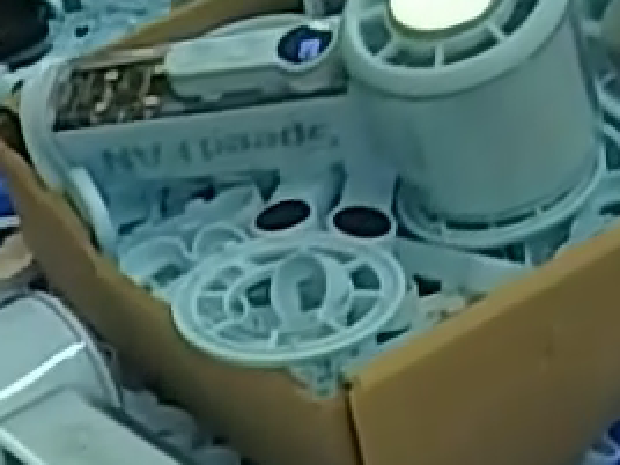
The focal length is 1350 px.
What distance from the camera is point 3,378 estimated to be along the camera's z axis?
34.9cm

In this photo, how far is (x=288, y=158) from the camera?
378 millimetres

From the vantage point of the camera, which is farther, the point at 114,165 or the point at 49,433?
the point at 114,165

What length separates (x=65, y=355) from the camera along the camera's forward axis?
14.10 inches

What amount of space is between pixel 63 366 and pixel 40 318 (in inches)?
0.78

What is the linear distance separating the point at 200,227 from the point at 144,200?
3.3cm

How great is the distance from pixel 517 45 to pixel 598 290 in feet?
0.203

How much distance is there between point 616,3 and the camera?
0.387 m

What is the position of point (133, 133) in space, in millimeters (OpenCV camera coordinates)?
(-50, -28, 378)

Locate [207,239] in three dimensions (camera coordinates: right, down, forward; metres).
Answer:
(-0.028, 0.002, 0.369)

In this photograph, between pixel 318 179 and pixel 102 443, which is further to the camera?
pixel 318 179

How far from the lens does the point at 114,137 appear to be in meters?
0.379

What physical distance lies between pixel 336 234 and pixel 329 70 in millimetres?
43

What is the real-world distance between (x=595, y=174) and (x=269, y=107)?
88 millimetres

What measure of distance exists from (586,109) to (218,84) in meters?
0.100

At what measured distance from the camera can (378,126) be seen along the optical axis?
36.1 centimetres

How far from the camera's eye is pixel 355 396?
0.995 ft

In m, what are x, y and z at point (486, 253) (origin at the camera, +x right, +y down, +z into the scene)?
(0.046, 0.006, 0.355)

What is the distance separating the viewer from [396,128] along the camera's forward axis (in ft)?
1.190

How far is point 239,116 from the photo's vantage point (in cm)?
36.5
